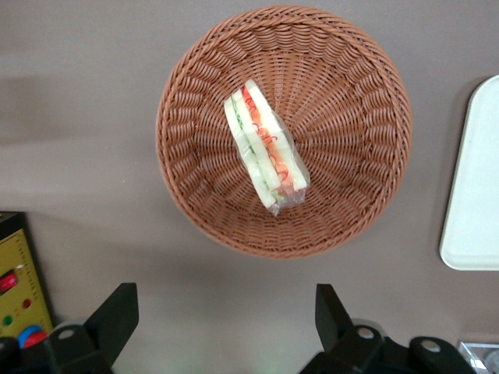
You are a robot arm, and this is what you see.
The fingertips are 26.8 centimetres off the work surface.
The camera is 40.1 centimetres above the work surface.
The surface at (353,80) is 1.6 centimetres above the work surface.
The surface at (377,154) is 3.1 centimetres above the work surface.
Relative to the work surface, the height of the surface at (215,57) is 3.9 centimetres.
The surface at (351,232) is 5.6 centimetres above the work surface.
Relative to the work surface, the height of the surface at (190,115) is 2.4 centimetres.
